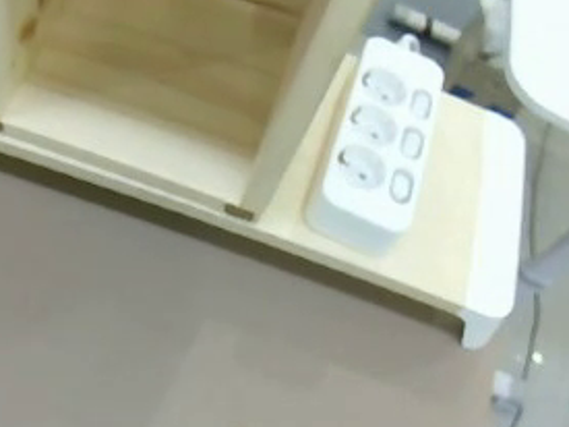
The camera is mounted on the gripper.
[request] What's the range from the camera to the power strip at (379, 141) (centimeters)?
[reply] Approx. 55.5 cm.
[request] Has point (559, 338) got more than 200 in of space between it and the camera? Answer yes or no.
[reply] No.
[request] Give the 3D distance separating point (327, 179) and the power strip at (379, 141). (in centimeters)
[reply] Approx. 5.8 cm.
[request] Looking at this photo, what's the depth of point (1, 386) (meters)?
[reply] Approx. 0.479 m.
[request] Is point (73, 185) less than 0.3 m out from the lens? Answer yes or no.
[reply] No.
